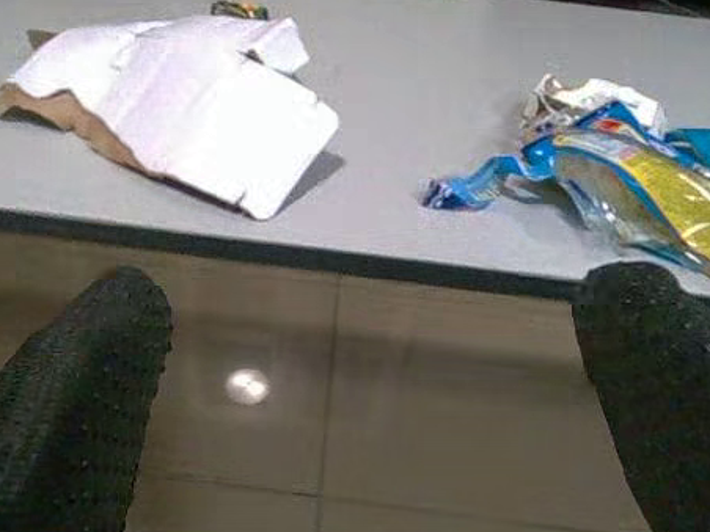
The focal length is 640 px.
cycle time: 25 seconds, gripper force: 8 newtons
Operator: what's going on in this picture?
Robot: two dark gripper fingers are in front of a grey surface with a torn piece of white cardboard and some crumpled plastic packaging on it, above a tiled floor.
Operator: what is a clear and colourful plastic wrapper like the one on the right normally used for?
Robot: it's normally used to package a product and keep it protected.
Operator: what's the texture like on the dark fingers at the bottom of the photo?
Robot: they're covered in small raised bumps.
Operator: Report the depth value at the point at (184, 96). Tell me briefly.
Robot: About 402 millimetres from the camera.
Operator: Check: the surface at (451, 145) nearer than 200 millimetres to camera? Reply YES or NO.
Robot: NO
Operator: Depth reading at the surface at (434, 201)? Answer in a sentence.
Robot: The camera is 401 millimetres from the surface at (434, 201).
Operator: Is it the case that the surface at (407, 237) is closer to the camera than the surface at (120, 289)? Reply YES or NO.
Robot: NO
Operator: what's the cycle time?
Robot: 25 seconds
